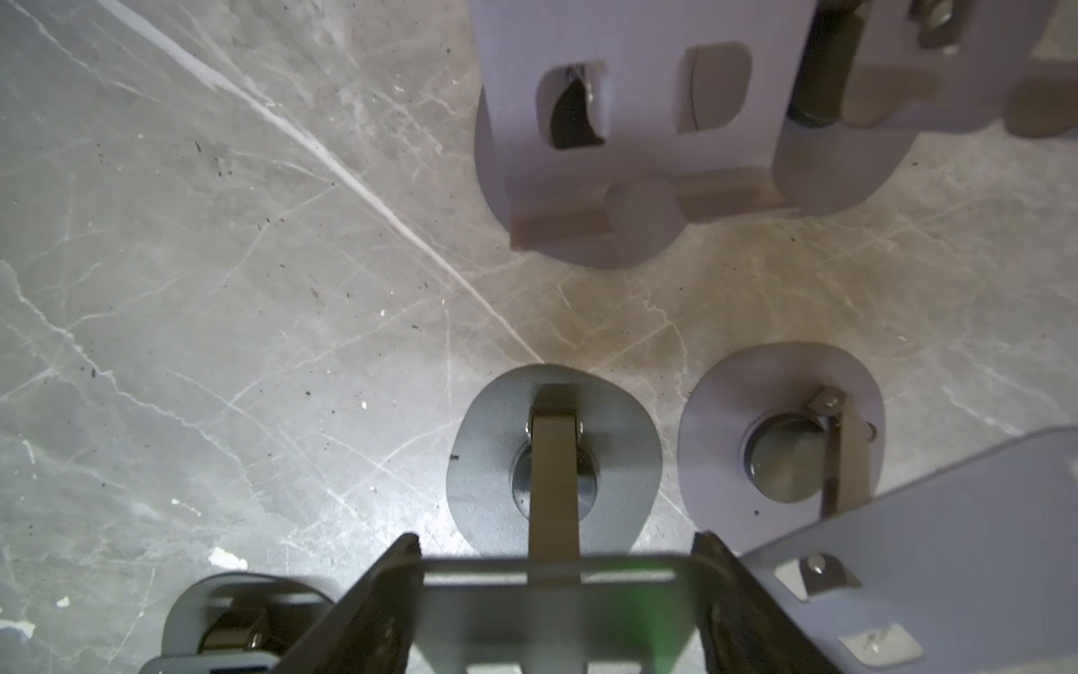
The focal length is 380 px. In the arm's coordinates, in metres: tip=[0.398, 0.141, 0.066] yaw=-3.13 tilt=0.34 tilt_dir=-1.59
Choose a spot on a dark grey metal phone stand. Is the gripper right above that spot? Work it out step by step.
Dark grey metal phone stand: at (496, 467)
Going straight down, the gripper lands at: (551, 457)
Error right in the picture ≈ -0.022 m
Error up in the picture ≈ -0.005 m
Picture right, in the arm's axes = (cos(yaw), sin(yaw)) = (cos(-3.13), sin(-3.13)) = (-1.000, -0.012)
Picture up, in the arm's axes = (-sin(yaw), cos(yaw)) = (0.012, -1.000)
Move = error right * picture right + error up * picture up = -0.022 * (-1.000, -0.012) + (-0.005) * (0.012, -1.000) = (0.022, 0.005) m
Target = tip + move = (0.398, 0.141) + (0.022, 0.005) = (0.420, 0.146) m
Length of the move = sqrt(0.022^2 + 0.005^2) = 0.023 m
Lined up (within 0.02 m)? 0.023 >= 0.02, so no
